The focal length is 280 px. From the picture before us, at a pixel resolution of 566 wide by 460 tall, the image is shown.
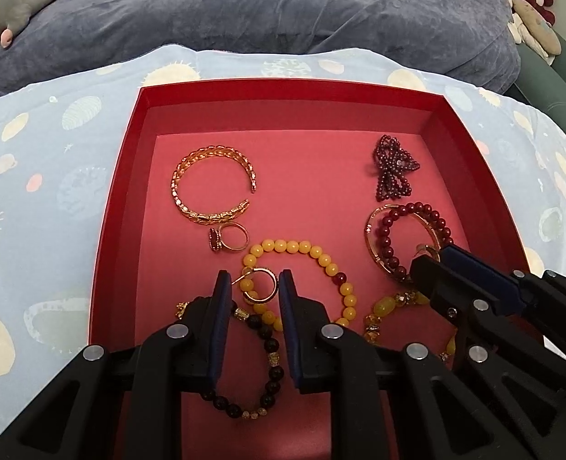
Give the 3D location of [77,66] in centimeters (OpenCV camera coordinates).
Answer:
(-52.4, -41.7, 48.8)

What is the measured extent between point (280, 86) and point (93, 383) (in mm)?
192

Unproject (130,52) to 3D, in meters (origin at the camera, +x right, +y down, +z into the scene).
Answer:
(-0.368, -0.432, 0.513)

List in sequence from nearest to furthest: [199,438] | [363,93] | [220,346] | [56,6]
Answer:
[220,346]
[199,438]
[363,93]
[56,6]

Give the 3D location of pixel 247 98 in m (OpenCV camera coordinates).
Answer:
(-0.024, -0.092, 0.181)

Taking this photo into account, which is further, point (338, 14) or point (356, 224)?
point (338, 14)

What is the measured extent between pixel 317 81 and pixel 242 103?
56mm

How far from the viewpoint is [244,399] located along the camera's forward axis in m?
0.128

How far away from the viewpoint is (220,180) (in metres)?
0.185

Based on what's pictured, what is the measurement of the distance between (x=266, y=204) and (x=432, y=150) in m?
0.159

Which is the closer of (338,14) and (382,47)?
(338,14)

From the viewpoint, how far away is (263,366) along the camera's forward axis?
138mm

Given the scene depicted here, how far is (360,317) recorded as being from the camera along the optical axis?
0.514 feet

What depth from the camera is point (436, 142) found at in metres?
0.212

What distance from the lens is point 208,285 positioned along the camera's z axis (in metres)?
0.154

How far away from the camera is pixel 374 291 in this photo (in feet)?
0.541

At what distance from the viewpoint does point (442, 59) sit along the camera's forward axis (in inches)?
25.63

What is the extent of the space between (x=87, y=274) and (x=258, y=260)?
110 millimetres

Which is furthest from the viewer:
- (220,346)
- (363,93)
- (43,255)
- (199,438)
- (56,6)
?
(56,6)

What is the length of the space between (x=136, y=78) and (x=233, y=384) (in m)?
0.286

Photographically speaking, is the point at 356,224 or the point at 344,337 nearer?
the point at 344,337

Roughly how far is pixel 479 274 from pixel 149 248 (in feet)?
0.603

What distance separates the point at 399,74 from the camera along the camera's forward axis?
0.876 feet
